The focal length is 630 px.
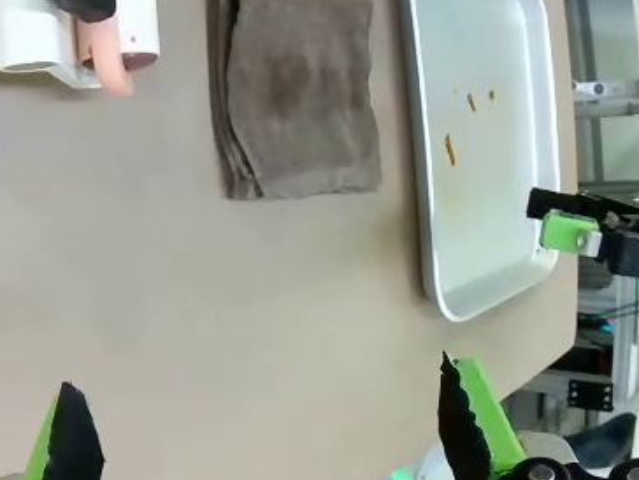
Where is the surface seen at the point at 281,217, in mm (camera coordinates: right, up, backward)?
(-28, 17, -465)

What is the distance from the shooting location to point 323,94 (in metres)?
0.483

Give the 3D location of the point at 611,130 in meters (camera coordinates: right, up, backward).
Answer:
(1.617, 0.586, -3.217)

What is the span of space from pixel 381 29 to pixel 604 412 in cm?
197.1

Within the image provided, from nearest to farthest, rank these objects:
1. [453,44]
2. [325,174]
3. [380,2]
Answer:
[325,174]
[380,2]
[453,44]

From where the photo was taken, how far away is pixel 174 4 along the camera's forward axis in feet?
1.269

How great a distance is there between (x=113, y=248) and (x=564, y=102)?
0.731 metres

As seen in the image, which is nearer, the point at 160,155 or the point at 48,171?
the point at 48,171

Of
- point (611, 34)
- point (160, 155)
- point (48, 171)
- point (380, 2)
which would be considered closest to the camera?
point (48, 171)

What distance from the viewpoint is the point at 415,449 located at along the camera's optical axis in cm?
61.7

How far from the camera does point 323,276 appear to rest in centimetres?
50.2

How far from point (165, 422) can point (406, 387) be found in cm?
27.4

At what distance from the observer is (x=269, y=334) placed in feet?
1.516

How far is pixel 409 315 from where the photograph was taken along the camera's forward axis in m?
0.593

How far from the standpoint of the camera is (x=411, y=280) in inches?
23.38

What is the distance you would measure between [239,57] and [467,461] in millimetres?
352

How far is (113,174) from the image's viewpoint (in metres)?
0.361

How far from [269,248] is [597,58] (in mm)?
3818

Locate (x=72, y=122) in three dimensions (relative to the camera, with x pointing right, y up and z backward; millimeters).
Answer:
(-141, 68, -340)

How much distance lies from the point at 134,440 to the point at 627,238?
0.340 meters

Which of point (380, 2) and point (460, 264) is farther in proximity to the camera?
point (460, 264)

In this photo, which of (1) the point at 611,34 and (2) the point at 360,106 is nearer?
(2) the point at 360,106

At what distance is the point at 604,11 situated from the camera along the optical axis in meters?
3.521
